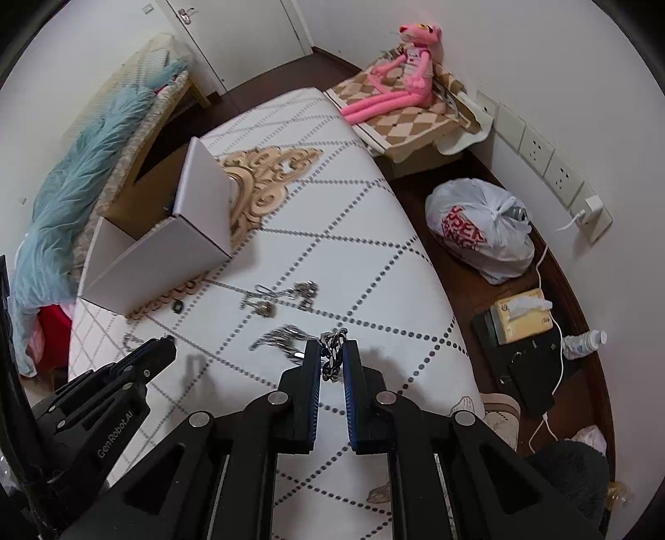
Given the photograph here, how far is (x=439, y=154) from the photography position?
23.11 inches

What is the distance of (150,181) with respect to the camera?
223 mm

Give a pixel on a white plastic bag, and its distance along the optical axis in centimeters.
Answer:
(482,232), 42.3 centimeters

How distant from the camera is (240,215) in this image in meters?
0.233

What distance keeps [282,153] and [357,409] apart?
26.7 centimetres

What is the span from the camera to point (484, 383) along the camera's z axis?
46.4cm

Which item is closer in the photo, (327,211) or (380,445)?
(380,445)

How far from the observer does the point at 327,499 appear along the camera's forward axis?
0.118 meters

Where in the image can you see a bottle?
(584, 342)

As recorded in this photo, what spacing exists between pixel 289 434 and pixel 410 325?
0.350 feet

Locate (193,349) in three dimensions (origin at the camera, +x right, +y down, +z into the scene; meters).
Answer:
(-0.116, 0.057, 0.189)

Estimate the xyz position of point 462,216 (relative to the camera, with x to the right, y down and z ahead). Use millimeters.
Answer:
(256, -128, 438)

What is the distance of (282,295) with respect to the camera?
0.603ft

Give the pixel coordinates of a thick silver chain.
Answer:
(330, 353)

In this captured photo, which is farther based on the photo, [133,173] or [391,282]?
[133,173]

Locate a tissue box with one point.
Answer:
[525, 319]

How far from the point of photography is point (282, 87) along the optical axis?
1.382m

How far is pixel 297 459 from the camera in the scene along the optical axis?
0.134 metres

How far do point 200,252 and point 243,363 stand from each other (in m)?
0.097

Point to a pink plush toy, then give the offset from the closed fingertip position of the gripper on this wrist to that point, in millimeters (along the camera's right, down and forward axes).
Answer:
(417, 84), offset (207, -507, 321)

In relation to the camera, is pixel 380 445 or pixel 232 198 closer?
pixel 380 445

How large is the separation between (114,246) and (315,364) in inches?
12.55
